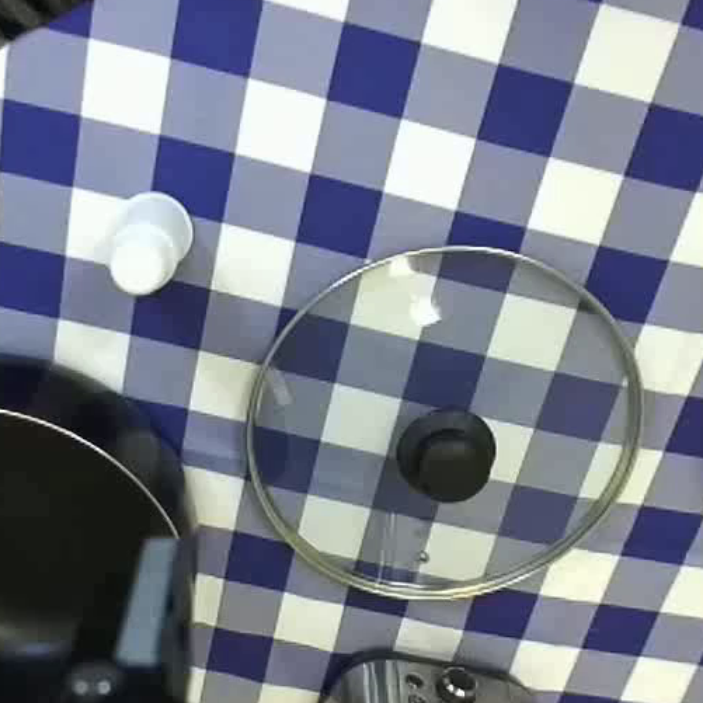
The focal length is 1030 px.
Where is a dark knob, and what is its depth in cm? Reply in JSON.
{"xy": [445, 444], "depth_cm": 61.0}
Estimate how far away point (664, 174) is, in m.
0.58
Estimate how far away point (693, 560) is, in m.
0.70
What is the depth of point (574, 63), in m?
0.55
